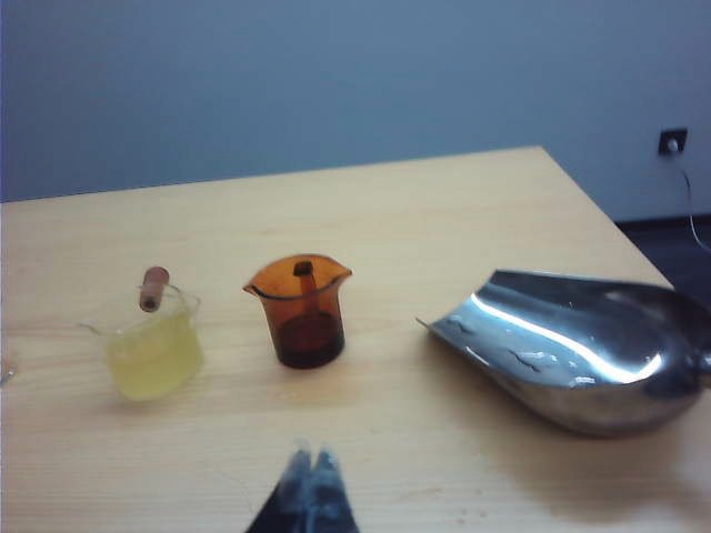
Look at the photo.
Say whether the steel scoop @ column 578, row 350 is located less than 0.5 m from the camera that shot this. Answer: Yes
Say whether the spot at column 410, row 84 is located less than 0.8 m from the camera that shot this. Answer: No
Say whether the spot at column 648, row 57 is located less than 3 m from the camera that shot this. Answer: Yes
Say whether the spot at column 267, row 41 is located less than 1 m from the camera that shot this. Answer: No
Say whether the spot at column 660, row 232 is located less than 1.1 m from the camera that shot this. Answer: No
Say whether the spot at column 156, row 342 is located less than 0.17 m from the camera that shot this. Answer: No
What's the 3D distance the spot at column 410, row 84 to the steel scoop @ column 578, row 350 in metres? Tell me briefly. Answer: ~1.53 m
